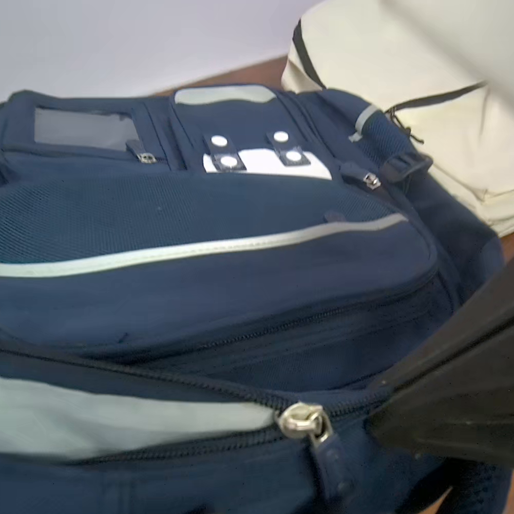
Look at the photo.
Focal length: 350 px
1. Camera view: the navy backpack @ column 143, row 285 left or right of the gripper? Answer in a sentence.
In the photo, the navy backpack @ column 143, row 285 is found to the left of the gripper.
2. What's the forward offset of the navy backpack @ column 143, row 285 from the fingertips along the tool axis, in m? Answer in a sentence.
The fingertips would draw even with the navy backpack @ column 143, row 285 after a forward move of 0.078 m.
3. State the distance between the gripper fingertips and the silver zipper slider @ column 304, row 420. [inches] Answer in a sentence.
The silver zipper slider @ column 304, row 420 is located 0.8 in from the end effector's fingertips.
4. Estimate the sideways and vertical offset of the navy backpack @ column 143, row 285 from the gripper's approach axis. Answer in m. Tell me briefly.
It's 0.067 m to the left and 0.026 m up.
